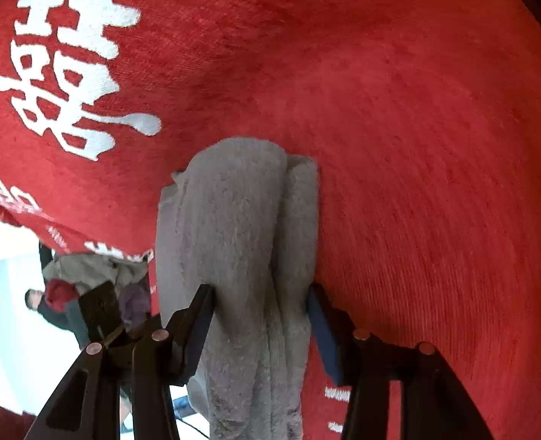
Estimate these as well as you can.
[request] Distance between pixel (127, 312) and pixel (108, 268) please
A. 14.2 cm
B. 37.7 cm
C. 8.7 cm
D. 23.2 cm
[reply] D. 23.2 cm
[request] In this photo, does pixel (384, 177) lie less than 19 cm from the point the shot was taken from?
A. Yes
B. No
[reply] A. Yes
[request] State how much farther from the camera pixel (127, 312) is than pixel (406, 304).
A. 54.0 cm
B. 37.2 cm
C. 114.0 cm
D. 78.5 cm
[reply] D. 78.5 cm
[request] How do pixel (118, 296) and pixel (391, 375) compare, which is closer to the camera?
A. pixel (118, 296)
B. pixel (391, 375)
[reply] B. pixel (391, 375)
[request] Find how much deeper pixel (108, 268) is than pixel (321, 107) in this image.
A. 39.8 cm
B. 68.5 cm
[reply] B. 68.5 cm
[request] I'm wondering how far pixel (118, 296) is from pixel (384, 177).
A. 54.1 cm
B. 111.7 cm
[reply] B. 111.7 cm
